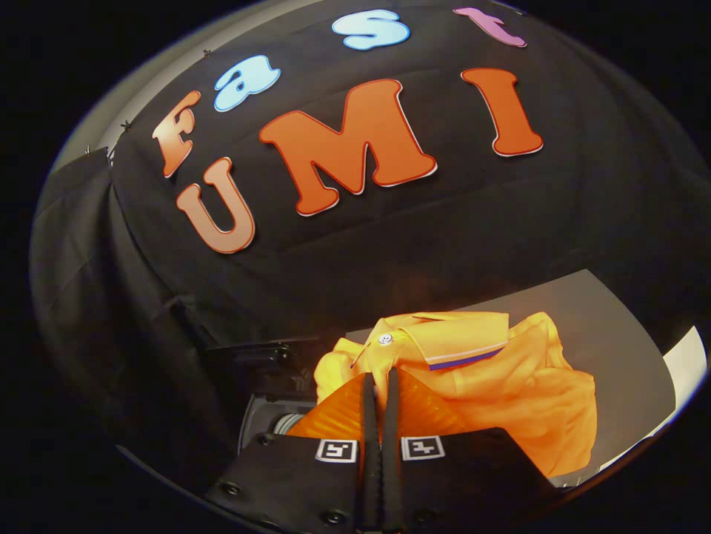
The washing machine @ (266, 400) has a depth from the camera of 56.0 cm.
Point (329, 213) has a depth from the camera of 60.4 cm.
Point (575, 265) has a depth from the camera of 55.0 cm.
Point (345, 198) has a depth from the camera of 57.7 cm.
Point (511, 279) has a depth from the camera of 62.7 cm.
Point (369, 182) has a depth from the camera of 54.8 cm.
